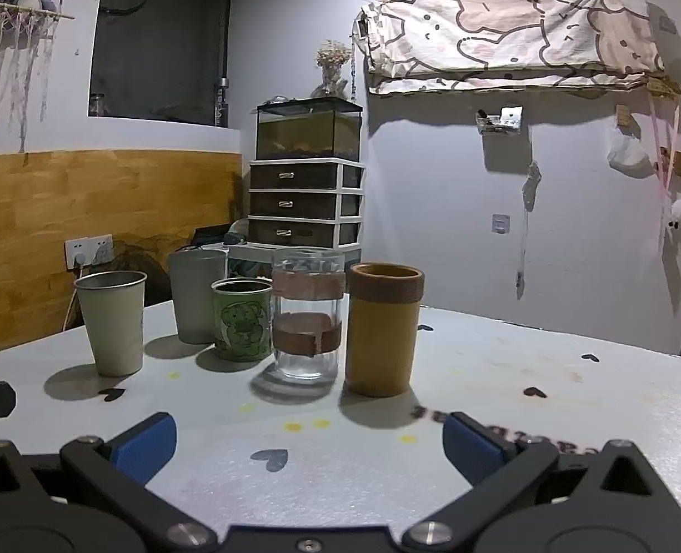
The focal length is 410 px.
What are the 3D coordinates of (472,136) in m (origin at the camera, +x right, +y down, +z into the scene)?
(0.402, -0.426, 1.159)

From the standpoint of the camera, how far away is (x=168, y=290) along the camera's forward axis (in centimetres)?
102.6

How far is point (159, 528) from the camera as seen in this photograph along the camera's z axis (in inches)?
2.01

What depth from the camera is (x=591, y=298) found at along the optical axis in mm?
1048

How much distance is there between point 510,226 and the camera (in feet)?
3.785

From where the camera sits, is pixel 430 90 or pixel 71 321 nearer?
pixel 71 321

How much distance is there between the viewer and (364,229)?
4.570ft

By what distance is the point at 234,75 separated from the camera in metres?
1.555

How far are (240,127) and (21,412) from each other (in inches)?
58.33

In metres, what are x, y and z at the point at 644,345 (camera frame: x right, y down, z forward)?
(0.901, 0.178, 0.966)

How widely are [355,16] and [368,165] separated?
0.564 meters

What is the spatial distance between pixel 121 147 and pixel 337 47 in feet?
2.502

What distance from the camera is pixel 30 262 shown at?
89.3 cm

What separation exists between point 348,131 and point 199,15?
2.799 ft

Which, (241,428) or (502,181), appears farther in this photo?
(502,181)

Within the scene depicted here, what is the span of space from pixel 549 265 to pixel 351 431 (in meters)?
1.002

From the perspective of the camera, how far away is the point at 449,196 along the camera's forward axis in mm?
1233

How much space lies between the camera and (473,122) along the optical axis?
1.148 m

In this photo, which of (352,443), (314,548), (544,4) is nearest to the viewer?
(314,548)

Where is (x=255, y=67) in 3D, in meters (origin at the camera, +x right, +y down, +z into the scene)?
(-0.328, -0.853, 1.497)

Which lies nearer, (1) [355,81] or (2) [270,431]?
(2) [270,431]

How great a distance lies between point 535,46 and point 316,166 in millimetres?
767

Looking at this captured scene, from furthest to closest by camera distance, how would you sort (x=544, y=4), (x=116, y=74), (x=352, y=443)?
(x=116, y=74), (x=544, y=4), (x=352, y=443)
